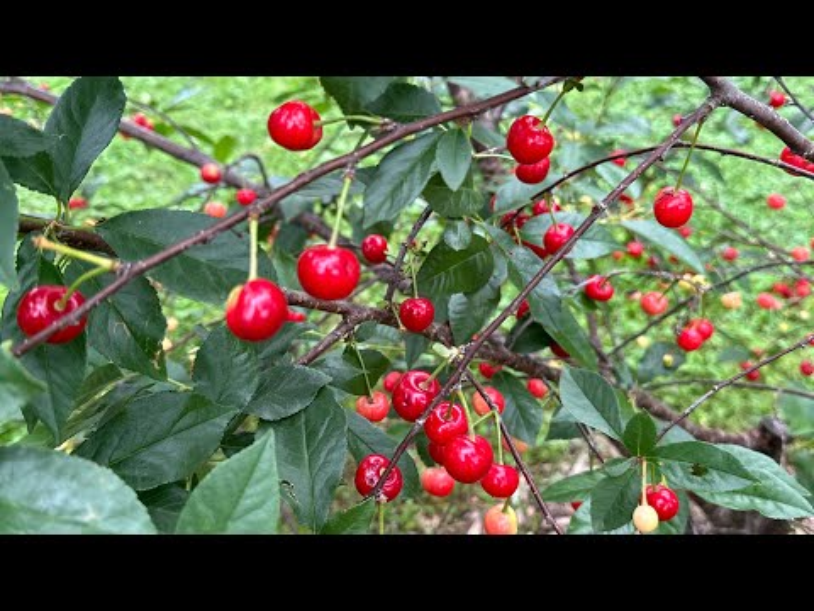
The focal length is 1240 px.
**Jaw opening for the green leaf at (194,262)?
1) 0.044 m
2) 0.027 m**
2

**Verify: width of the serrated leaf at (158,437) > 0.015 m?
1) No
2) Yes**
2

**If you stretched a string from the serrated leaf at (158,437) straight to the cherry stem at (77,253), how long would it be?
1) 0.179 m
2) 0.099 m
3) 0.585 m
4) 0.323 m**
2

